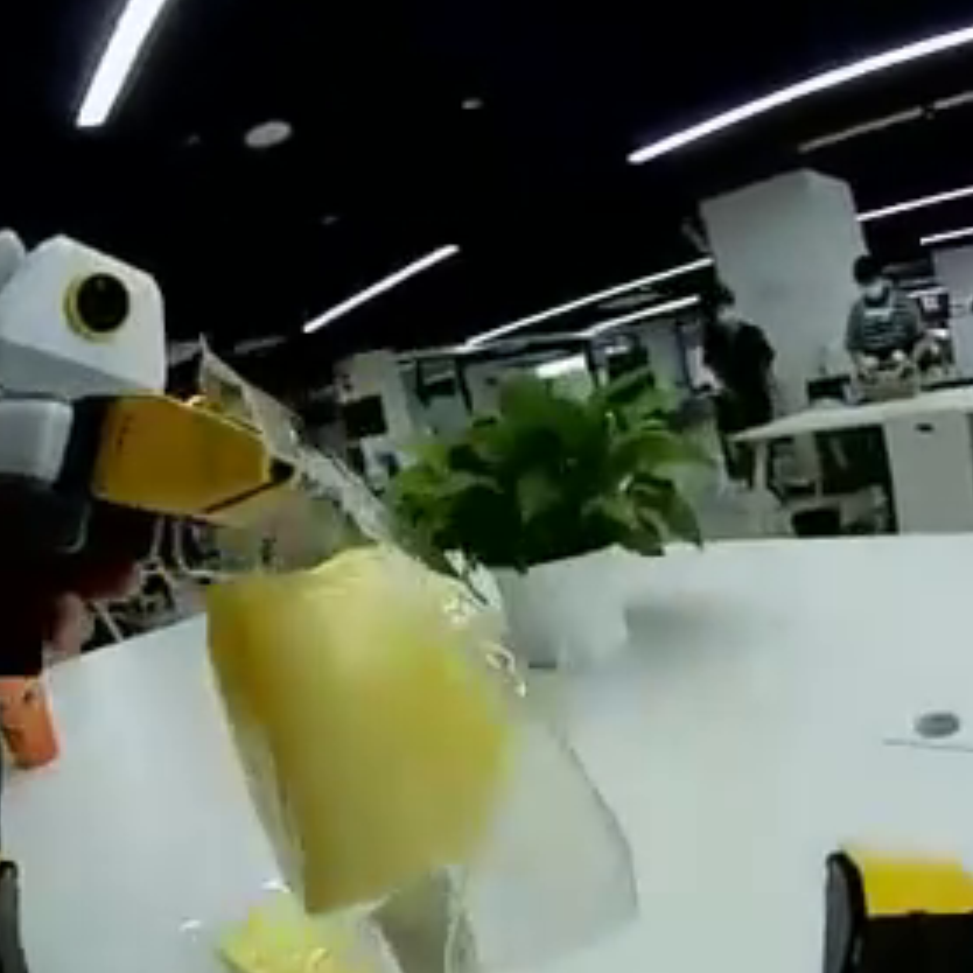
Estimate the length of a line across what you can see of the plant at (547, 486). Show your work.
True size: about 19.2 cm
Edge pixels: (536, 380), (556, 558)
Size in pixels = sqrt((556 - 536)^2 + (558 - 380)^2) = 179 px
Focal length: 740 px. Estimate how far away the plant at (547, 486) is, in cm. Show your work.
Depth = focal length * true size / size in pixels = 740 * 19.2 / 179 = 79.4 cm
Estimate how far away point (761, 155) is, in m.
4.468
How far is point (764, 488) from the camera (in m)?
3.726
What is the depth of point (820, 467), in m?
3.491
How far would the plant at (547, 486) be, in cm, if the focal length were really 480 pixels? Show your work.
Depth = focal length * true size / size in pixels = 480 * 19.2 / 179 = 51.5 cm
